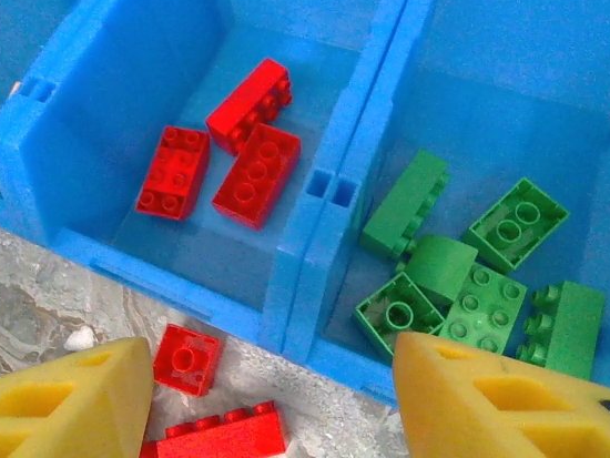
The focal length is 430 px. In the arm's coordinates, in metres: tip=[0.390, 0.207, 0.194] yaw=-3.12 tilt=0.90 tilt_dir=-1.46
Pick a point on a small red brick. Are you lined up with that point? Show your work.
Small red brick: pixel (186, 358)
Spot straight below the gripper: (310, 383)
Offset right in the image ≈ -0.069 m
Offset up in the image ≈ 0.014 m
Image right, in the arm's axes = (cos(yaw), sin(yaw)) = (cos(-3.12), sin(-3.12)) = (-1.000, -0.022)
Image up, in the arm's axes = (-sin(yaw), cos(yaw)) = (0.022, -1.000)
Move = offset right * image right + offset up * image up = -0.069 * (-1.000, -0.022) + 0.014 * (0.022, -1.000) = (0.069, -0.012) m
Goal = tip + move = (0.390, 0.207) + (0.069, -0.012) = (0.459, 0.195) m
Distance to move = sqrt(0.069^2 + (-0.012)^2) = 0.070 m
Lined up (within 0.02 m)? 0.070 >= 0.02, so no
